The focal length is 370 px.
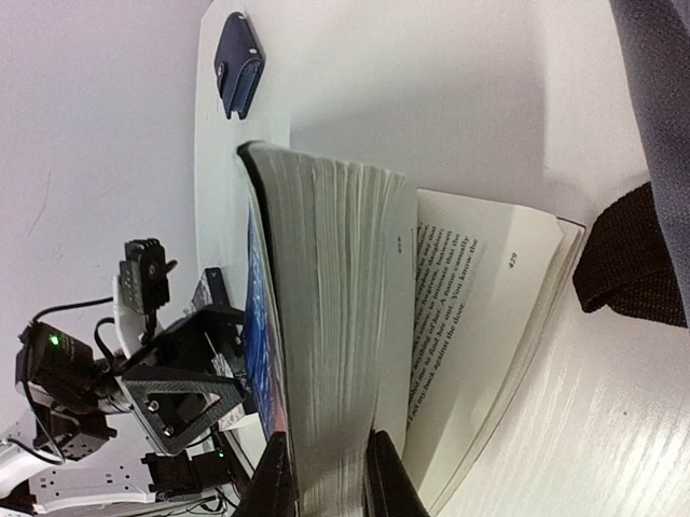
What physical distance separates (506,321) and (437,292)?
0.033 meters

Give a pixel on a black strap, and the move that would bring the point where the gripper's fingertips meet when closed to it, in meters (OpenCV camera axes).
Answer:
(631, 260), offset (0.084, -0.051, -0.008)

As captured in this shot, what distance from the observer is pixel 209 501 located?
737mm

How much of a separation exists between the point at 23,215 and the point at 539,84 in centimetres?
68.1

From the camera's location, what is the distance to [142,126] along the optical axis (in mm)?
541

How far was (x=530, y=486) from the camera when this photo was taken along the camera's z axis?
120mm

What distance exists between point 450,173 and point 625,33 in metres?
0.090

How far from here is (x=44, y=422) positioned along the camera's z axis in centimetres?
24.2

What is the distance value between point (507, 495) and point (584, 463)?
45mm

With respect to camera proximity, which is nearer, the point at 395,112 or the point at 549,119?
the point at 549,119

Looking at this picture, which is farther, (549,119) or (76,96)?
(76,96)

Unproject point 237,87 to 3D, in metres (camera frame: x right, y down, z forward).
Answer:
(-0.093, -0.160, 0.314)

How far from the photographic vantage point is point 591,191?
9.7 centimetres

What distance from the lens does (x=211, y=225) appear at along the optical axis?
498mm

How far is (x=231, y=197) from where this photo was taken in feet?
1.337

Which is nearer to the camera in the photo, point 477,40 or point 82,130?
point 477,40

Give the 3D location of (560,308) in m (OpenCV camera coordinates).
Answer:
(0.076, 0.017, 0.111)

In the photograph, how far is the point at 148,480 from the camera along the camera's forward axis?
448 millimetres
